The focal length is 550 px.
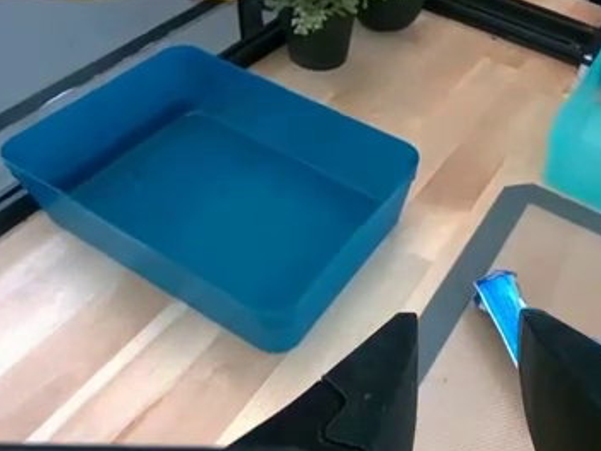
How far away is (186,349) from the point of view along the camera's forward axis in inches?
15.48

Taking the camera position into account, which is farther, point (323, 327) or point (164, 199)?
point (164, 199)

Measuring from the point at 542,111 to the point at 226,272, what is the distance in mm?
375

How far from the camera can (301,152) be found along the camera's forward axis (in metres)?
0.506

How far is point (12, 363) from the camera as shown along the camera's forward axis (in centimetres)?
39.2

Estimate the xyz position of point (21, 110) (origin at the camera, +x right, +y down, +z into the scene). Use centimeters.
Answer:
(-89.5, -37.6, 199.3)

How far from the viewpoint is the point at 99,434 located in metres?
0.357

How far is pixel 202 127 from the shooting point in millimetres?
545

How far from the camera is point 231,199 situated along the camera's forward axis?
48.5cm

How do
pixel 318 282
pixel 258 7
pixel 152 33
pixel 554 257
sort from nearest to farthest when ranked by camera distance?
1. pixel 318 282
2. pixel 554 257
3. pixel 258 7
4. pixel 152 33

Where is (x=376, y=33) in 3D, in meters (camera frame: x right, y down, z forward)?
(0.093, -0.232, 0.667)

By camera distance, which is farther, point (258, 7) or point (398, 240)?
point (258, 7)

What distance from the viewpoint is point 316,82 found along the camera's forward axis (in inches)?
23.60

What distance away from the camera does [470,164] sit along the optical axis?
1.671ft

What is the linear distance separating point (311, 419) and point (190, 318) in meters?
0.358

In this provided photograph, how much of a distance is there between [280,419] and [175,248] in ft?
1.301

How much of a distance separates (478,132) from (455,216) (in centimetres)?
12.5

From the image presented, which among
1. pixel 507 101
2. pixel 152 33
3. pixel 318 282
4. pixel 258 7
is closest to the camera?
pixel 318 282

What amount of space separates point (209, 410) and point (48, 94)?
76.21 inches

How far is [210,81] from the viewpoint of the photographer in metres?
0.522

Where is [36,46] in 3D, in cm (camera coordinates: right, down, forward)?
(-95.4, -65.7, 224.2)

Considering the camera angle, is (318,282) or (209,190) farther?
(209,190)

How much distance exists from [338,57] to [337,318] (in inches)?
12.66
